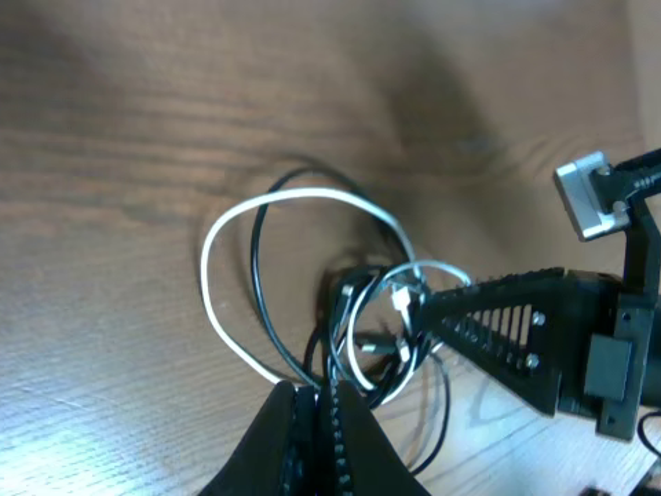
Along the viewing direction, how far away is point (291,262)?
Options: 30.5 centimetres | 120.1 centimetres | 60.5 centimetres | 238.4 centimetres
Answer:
30.5 centimetres
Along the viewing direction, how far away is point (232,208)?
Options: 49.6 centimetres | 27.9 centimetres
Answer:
27.9 centimetres
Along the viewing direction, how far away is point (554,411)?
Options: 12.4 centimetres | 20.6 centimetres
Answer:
20.6 centimetres
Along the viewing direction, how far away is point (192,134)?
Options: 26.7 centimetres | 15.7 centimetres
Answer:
26.7 centimetres
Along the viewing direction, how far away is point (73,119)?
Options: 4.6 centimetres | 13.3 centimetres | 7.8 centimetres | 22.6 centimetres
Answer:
22.6 centimetres
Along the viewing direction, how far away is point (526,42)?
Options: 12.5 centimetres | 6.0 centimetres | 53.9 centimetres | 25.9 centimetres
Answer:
53.9 centimetres
